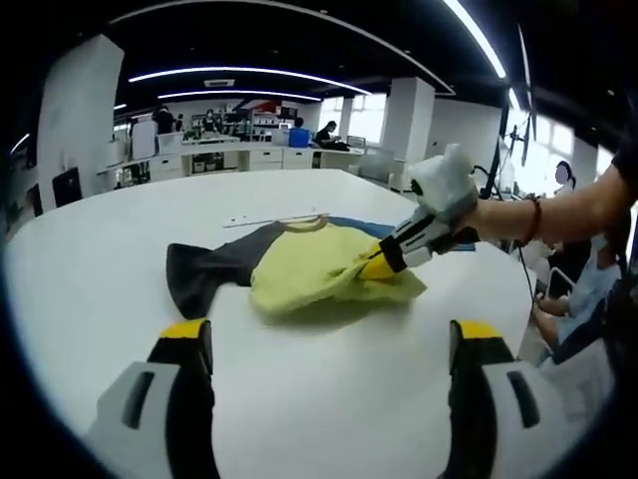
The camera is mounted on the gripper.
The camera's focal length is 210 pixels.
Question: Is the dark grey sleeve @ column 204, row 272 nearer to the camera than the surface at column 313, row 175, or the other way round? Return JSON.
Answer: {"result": "dark grey sleeve @ column 204, row 272"}

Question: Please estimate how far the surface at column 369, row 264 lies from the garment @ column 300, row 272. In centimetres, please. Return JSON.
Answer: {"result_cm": 12.4}

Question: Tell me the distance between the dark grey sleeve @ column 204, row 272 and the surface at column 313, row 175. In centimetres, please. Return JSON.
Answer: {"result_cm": 83.2}

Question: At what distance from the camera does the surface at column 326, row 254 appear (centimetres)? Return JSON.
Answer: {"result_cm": 39.6}

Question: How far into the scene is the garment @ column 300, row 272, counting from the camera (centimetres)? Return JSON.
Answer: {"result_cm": 33.7}

